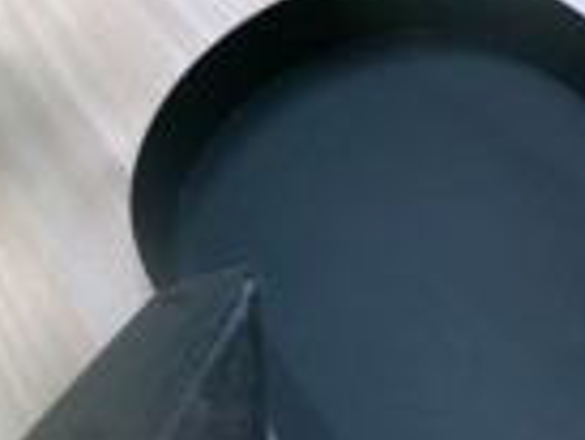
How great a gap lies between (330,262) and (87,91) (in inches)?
5.28

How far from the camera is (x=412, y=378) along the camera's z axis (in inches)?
10.11

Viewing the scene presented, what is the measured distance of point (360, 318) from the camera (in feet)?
0.897

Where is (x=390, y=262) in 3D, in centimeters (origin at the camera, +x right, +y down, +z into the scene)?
(3.1, 1.3, 28.2)

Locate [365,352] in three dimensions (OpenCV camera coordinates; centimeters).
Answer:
(2.2, 3.8, 26.6)

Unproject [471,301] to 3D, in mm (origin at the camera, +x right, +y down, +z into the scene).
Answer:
(53, 24, 266)

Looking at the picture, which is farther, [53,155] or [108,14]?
[108,14]

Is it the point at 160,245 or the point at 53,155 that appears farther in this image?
the point at 53,155

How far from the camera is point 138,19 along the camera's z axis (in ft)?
1.282

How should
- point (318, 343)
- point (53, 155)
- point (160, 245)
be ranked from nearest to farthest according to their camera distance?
1. point (318, 343)
2. point (160, 245)
3. point (53, 155)

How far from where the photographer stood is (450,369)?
0.837 ft

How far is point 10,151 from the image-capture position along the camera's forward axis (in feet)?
1.188

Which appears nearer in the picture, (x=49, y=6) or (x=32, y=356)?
(x=32, y=356)

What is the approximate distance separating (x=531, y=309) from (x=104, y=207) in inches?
6.00

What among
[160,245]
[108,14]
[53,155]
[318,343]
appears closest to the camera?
[318,343]

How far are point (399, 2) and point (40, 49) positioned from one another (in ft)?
0.495

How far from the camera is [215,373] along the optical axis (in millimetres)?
86

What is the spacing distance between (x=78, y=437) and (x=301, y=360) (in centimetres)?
20.1

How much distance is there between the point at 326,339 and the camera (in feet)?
0.895

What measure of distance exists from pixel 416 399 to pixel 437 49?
0.136m

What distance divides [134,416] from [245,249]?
22.6cm

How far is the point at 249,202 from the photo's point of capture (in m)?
0.313

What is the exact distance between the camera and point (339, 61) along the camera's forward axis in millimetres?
339
